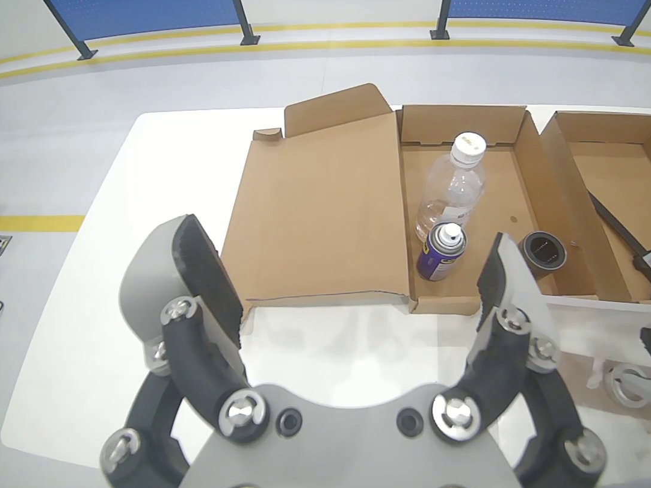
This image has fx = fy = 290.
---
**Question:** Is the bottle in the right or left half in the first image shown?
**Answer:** Right.

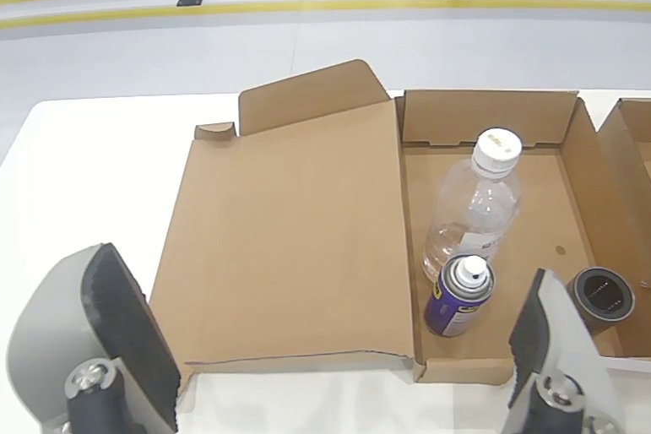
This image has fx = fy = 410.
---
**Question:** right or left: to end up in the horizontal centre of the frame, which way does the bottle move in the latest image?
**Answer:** Left.

